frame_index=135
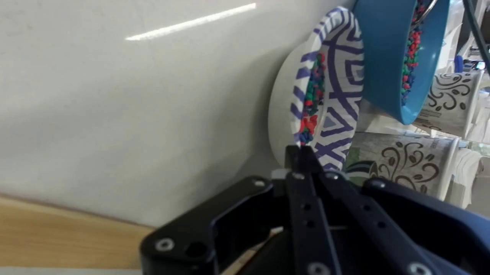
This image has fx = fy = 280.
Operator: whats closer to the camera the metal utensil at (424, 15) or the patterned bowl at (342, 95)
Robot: patterned bowl
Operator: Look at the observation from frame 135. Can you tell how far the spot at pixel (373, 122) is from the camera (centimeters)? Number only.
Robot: 41.8
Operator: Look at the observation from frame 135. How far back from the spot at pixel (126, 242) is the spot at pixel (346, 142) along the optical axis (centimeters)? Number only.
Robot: 12.1
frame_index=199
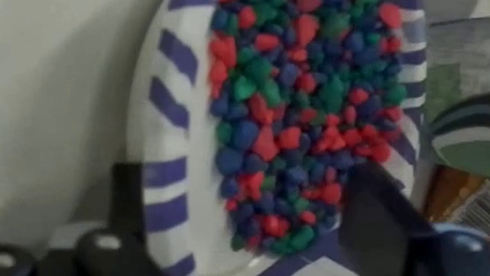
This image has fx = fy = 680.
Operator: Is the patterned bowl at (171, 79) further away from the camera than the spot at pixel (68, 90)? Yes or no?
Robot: no
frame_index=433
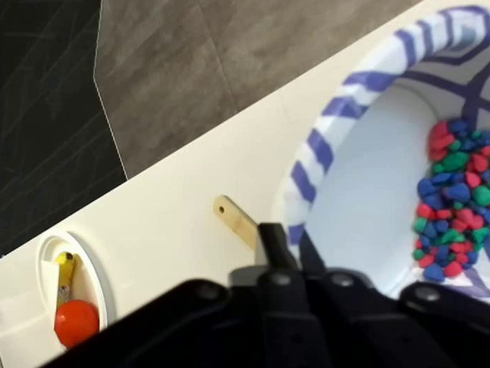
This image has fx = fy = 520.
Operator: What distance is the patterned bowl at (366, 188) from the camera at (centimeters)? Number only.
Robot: 21.3
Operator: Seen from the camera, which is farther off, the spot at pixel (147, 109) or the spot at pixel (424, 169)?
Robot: spot at pixel (147, 109)
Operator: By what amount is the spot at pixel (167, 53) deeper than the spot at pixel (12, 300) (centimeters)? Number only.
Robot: 94.5
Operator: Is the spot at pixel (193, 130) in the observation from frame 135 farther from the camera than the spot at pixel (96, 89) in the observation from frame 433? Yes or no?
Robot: no
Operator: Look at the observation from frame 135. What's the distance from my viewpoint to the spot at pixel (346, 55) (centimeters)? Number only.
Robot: 25.3
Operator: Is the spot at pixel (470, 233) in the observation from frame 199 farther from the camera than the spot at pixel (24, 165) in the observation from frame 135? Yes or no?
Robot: yes
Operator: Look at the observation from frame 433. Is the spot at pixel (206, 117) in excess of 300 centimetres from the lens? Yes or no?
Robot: no
